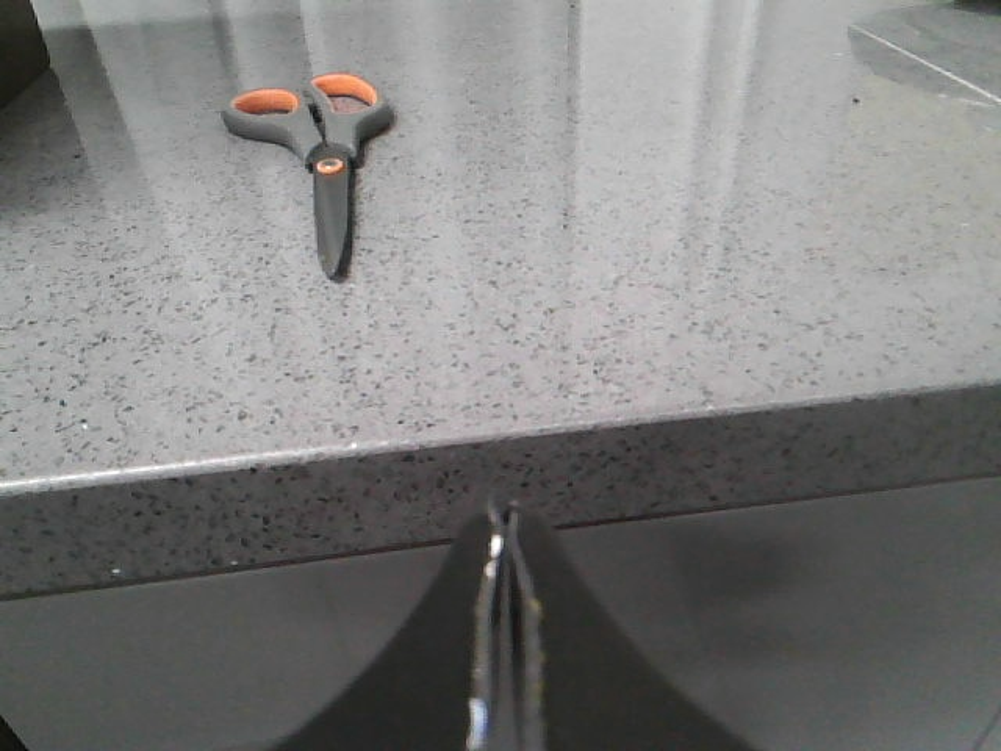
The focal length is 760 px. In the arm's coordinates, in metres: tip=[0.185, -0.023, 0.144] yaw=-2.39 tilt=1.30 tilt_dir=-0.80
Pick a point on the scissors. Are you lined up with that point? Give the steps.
Scissors: at (324, 125)
Where the gripper would land if lowered vertically: (527, 712)
Error right in the image ≈ -0.085 m
Error up in the image ≈ 0.290 m
Image right, in the arm's axes = (cos(yaw), sin(yaw)) = (cos(-2.39), sin(-2.39)) = (-0.731, -0.683)
Image up, in the arm's axes = (-sin(yaw), cos(yaw)) = (0.683, -0.731)
Move = error right × image right + error up × image up = -0.085 × (-0.731, -0.683) + 0.290 × (0.683, -0.731) = (0.260, -0.154) m
Goal = tip + move = (0.185, -0.023) + (0.260, -0.154) = (0.445, -0.177) m
Distance to move = √(0.260² + (-0.154)²) = 0.302 m
Lined up (within 0.02 m)? 0.302 ≥ 0.02, so no
